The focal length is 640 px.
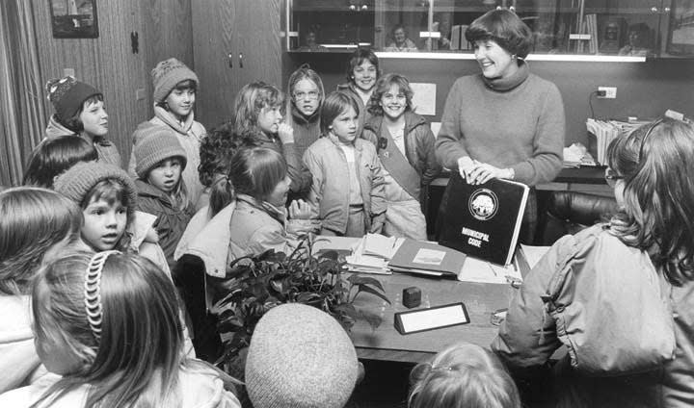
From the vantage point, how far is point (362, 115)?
139 inches

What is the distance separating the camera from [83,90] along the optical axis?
9.70 feet

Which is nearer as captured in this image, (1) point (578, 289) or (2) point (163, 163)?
(1) point (578, 289)

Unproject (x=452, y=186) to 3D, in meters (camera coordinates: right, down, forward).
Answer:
(0.41, -0.07, 2.50)

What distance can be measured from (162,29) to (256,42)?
2.08 ft

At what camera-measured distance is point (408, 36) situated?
4.40 meters

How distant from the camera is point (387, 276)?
232 centimetres

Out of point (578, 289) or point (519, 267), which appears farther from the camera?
point (519, 267)

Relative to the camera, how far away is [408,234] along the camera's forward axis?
340 centimetres

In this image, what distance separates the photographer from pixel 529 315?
1.52 metres

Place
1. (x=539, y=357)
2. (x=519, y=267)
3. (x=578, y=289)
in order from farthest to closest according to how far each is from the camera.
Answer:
(x=519, y=267) → (x=539, y=357) → (x=578, y=289)

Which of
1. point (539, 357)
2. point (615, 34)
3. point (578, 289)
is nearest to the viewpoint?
point (578, 289)

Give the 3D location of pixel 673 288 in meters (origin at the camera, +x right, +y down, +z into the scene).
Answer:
(0.68, 0.18, 1.34)

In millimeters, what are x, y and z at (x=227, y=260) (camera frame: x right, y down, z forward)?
(-433, 205, 2330)

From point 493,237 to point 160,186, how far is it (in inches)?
56.0

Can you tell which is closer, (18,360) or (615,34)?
(18,360)

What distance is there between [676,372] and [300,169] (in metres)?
2.11

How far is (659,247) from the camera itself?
4.35 ft

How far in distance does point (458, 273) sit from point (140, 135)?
1.70 metres

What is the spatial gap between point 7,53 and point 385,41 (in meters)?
2.44

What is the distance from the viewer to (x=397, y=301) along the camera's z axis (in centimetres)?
211

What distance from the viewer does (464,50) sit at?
4.33 meters

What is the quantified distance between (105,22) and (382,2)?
72.7 inches
